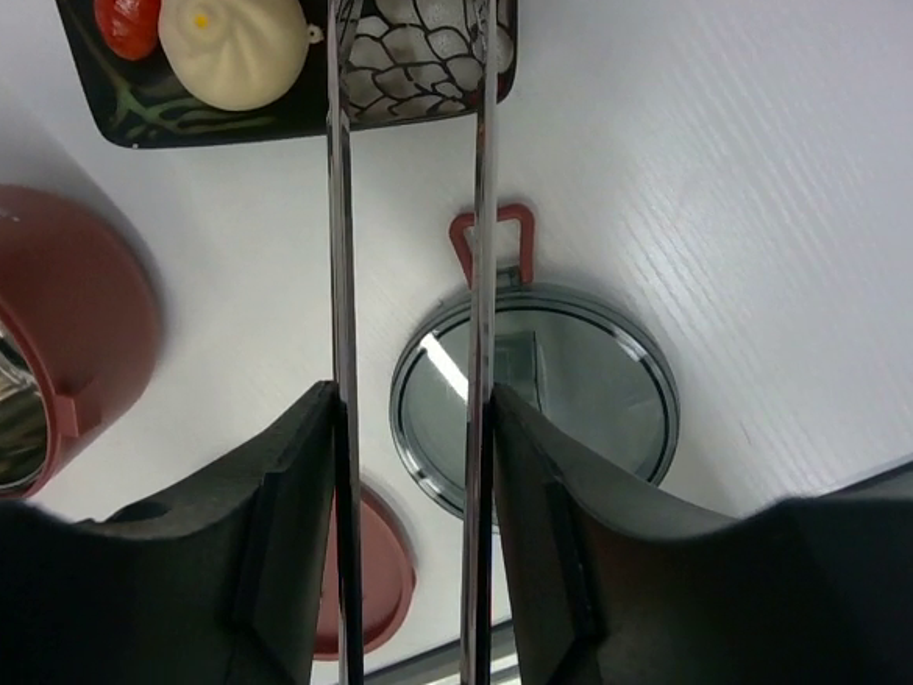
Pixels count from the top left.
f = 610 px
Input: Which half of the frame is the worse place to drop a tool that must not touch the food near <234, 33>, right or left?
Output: Left.
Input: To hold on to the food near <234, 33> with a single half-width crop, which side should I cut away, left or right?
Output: Right.
